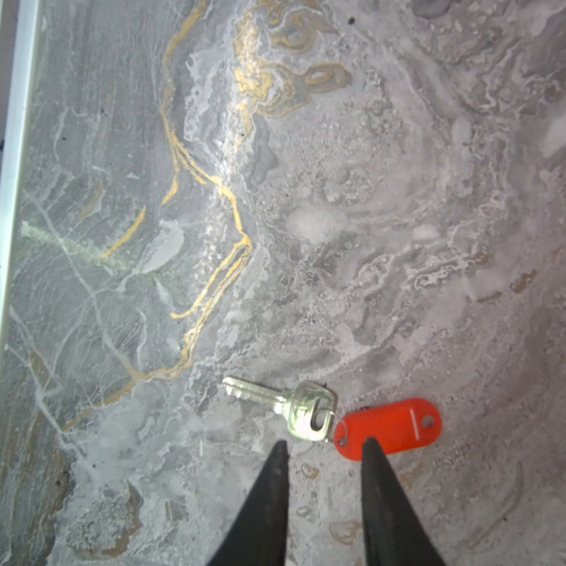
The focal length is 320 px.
The red tag @ (391, 425) stays put; if you carried the keys @ (295, 409) there, would you move it right or left across the image? Answer: right
Does 30 mm of forward motion overshoot the keys @ (295, 409), in terms of where the gripper's fingertips end up? (Y/N) Answer: N
